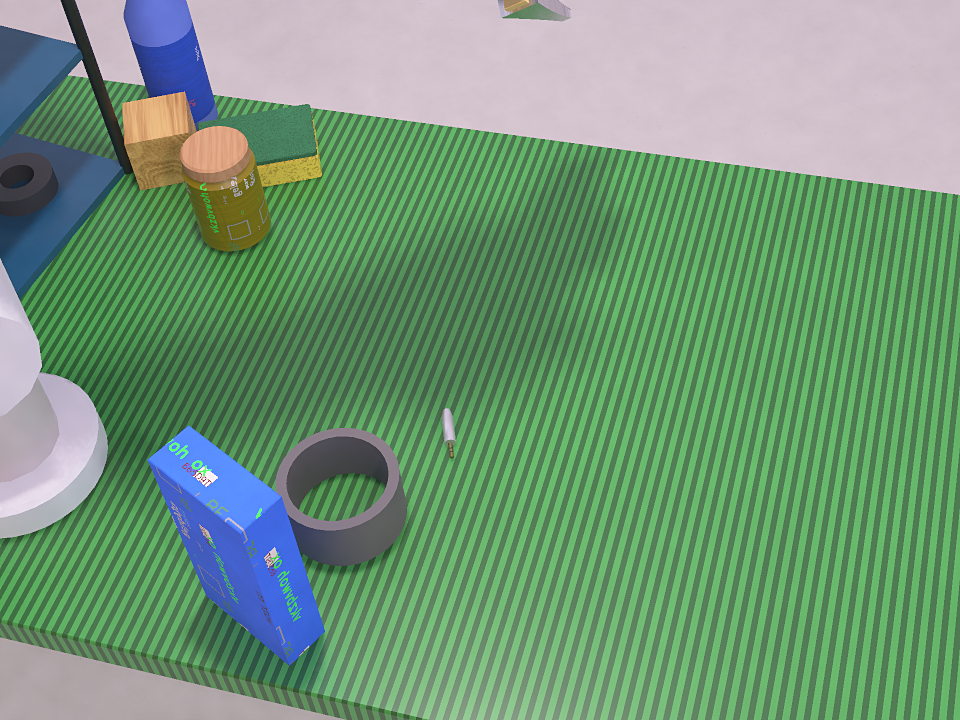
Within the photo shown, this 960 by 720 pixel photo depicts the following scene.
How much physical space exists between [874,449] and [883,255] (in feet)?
0.674

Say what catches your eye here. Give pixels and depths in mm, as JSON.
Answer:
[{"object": "jar", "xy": [225, 188], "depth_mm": 1242}, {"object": "plug", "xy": [448, 430], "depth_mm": 1149}]

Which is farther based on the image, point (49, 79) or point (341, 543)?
point (49, 79)

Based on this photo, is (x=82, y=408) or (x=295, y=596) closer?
(x=295, y=596)

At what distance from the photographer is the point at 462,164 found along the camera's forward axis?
1356 millimetres

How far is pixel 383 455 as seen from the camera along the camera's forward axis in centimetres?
109.0

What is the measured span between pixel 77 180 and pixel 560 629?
2.141 feet

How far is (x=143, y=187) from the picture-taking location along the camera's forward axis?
1364 mm

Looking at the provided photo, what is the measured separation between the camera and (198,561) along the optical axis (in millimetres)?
1028

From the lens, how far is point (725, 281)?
1238 mm

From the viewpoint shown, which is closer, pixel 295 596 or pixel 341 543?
pixel 295 596

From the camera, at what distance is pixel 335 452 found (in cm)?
111.9

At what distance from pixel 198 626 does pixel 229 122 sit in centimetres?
51.5

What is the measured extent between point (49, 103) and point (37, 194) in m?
0.163

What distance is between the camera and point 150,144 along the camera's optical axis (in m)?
1.328

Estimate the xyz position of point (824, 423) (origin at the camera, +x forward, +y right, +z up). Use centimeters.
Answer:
(113.6, 26.7, -4.9)

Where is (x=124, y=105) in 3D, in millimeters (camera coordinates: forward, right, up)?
(1356, -329, 236)

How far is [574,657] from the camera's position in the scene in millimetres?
1025
